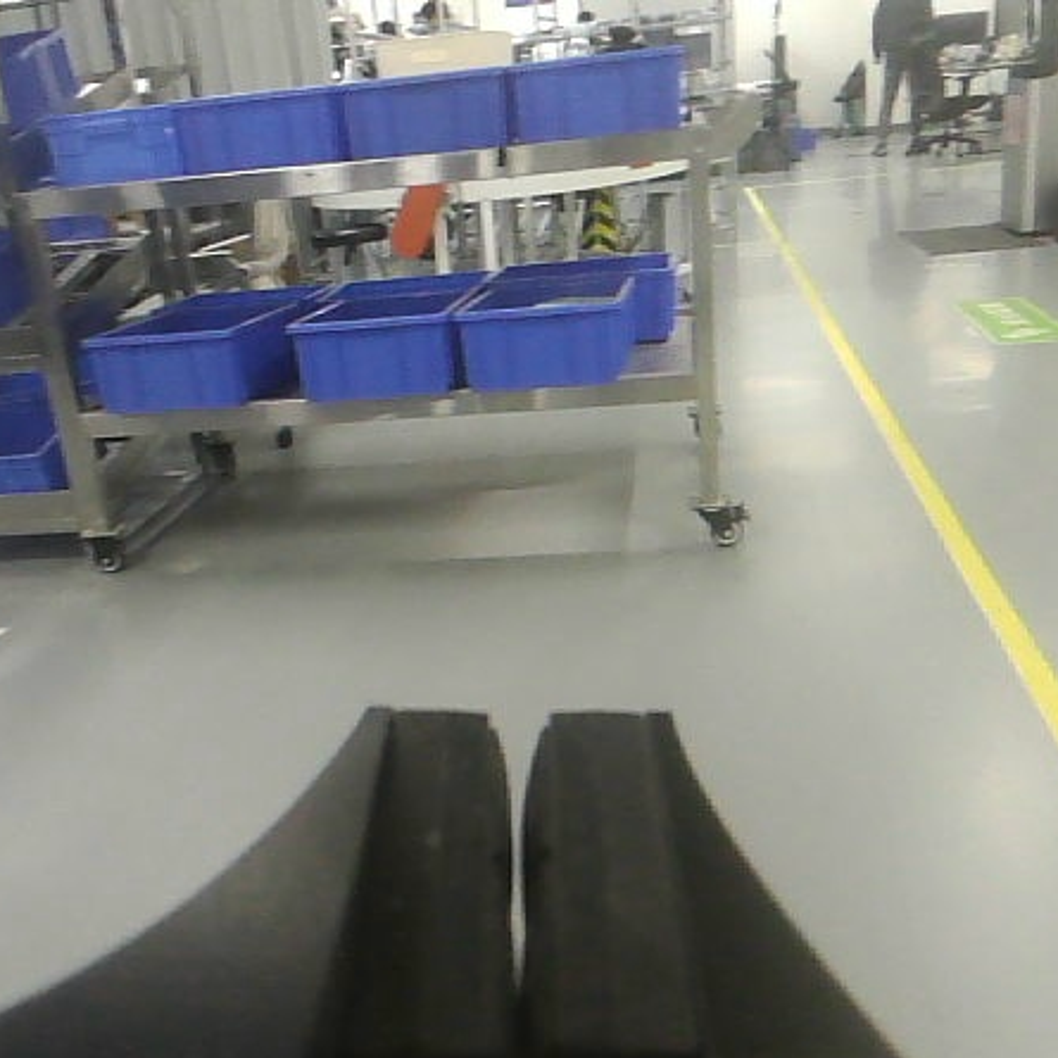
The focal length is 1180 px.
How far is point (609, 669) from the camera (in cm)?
213.2
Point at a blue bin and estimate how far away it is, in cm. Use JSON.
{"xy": [626, 93], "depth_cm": 219.1}
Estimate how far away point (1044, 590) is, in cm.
226.2
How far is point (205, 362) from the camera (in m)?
2.424
